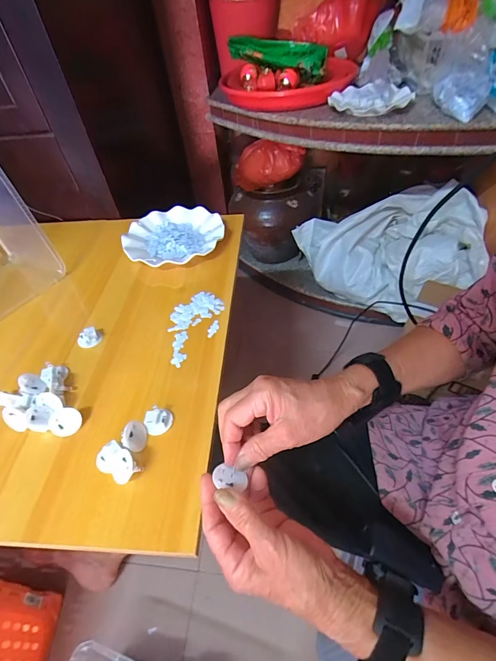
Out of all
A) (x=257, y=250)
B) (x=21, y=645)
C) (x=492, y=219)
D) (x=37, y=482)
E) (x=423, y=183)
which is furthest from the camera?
(x=257, y=250)

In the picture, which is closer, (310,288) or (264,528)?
(264,528)

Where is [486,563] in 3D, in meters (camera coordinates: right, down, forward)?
(0.206, 0.201, 0.304)

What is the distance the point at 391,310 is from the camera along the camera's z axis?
102.9cm

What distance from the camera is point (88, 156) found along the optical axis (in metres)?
0.701

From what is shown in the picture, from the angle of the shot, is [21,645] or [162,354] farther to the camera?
[21,645]

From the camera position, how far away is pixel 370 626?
0.267 m

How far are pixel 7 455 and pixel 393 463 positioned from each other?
0.456m

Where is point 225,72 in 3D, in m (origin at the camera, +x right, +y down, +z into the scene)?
(-0.060, -0.697, 0.951)

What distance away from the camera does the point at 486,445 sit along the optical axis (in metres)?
0.305

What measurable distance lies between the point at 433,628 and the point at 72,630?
728mm

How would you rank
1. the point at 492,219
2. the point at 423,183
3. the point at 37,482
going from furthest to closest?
1. the point at 423,183
2. the point at 492,219
3. the point at 37,482

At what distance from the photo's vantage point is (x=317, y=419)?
315 millimetres

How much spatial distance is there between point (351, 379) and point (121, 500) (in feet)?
0.847

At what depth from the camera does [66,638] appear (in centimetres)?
67.8

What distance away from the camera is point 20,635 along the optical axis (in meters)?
0.595

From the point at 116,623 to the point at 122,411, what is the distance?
546 mm

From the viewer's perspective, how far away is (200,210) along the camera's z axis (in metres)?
0.701

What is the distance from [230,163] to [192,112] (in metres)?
0.235

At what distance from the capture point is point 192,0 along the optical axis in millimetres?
868

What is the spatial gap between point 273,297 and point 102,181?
0.666 meters

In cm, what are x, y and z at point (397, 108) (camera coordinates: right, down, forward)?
(32.5, -48.3, 76.6)
